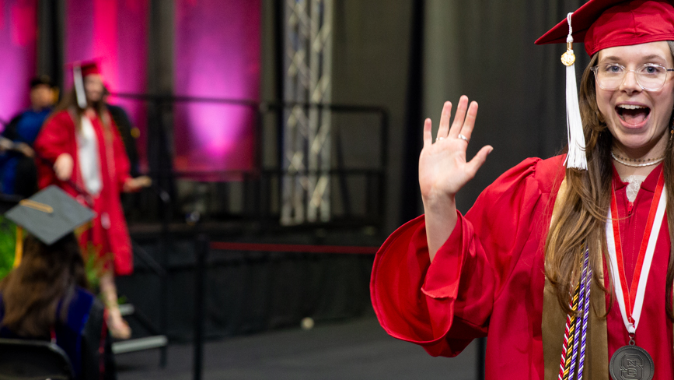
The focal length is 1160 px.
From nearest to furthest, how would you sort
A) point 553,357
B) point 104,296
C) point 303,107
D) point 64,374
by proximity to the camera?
point 553,357, point 64,374, point 104,296, point 303,107

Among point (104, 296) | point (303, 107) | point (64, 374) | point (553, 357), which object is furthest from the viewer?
point (303, 107)

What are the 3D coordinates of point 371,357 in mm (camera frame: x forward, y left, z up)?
(8105, -246, -1176)

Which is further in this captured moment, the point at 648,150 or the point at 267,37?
the point at 267,37

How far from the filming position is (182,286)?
8687 mm

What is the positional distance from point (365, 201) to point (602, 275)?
965 cm

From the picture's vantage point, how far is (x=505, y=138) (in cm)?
1061

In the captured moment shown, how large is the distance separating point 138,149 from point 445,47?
3410mm

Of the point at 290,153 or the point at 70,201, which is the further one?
the point at 290,153

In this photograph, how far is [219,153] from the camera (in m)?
11.7

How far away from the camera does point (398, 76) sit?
37.8 ft

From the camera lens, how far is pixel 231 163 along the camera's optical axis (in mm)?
11624

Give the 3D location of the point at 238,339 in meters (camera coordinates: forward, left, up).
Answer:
(9.07, 0.77, -1.17)

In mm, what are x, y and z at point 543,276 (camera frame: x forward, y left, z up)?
(1844, -331, -139)

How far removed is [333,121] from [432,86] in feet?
3.59

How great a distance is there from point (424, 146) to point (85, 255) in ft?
17.9

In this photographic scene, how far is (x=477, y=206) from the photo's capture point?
1.95 meters

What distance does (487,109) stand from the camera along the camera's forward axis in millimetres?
10657

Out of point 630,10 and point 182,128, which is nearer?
point 630,10

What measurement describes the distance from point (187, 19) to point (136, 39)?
0.83 m

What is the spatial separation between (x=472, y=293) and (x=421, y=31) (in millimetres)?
9664

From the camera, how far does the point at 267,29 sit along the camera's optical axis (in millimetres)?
11600

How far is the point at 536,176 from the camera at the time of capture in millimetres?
1966
